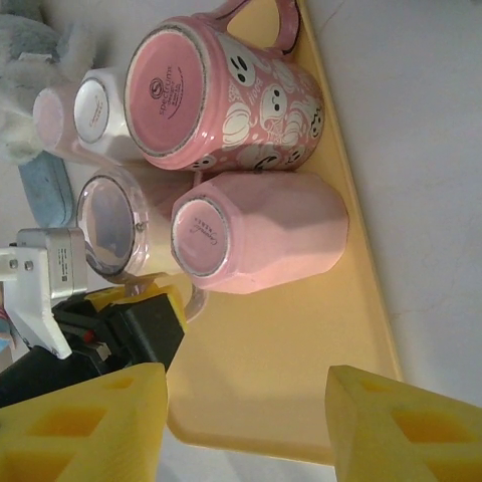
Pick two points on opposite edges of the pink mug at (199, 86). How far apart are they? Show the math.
Actual size: about 13.3 cm
Edges: (126, 88), (317, 83)
Apparent size = sqrt((317 - 126)^2 + (88 - 83)^2) = 191 px
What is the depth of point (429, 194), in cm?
25.3
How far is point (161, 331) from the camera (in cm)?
27.1
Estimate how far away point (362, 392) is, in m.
0.075
